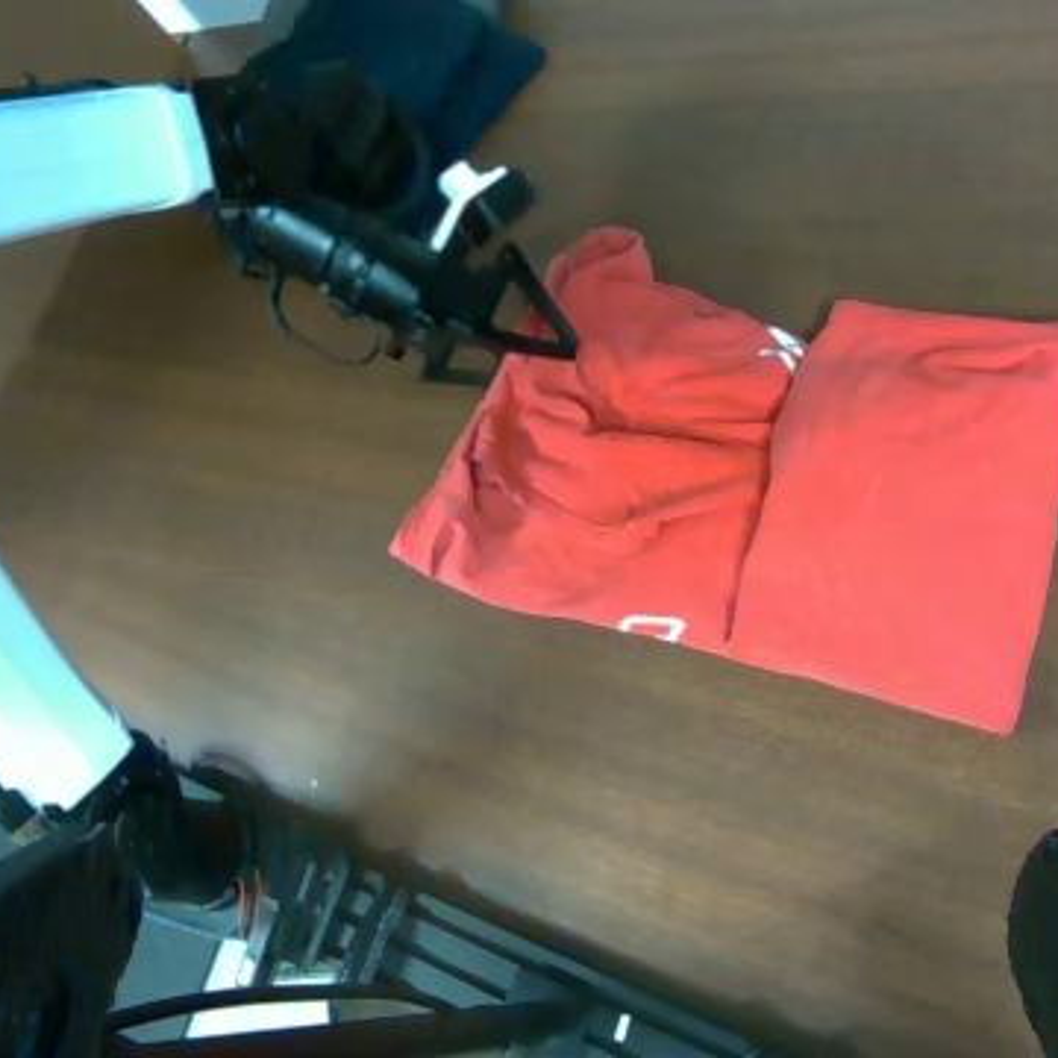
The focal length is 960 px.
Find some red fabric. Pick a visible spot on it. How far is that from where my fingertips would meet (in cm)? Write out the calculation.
Where the fingertips would meet: at (565, 876), depth ≈ 9.5 cm
Red fabric: at (730, 489), depth ≈ 57.0 cm
Forward = object depth - fingertip depth = 57.0 - 9.5 = 47.5 cm
Right of the fingertips ≈ 9.7 cm
Down from the fingertips ≈ -5.7 cm
Straight-line distance = sqrt(forward^2 + right^2 + down^2) = sqrt(47.5^2 + 9.7^2 + (-5.7)^2) = 48.8 cm
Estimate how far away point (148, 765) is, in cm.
51.7
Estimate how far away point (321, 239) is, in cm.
55.3
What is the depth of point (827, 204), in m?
0.640
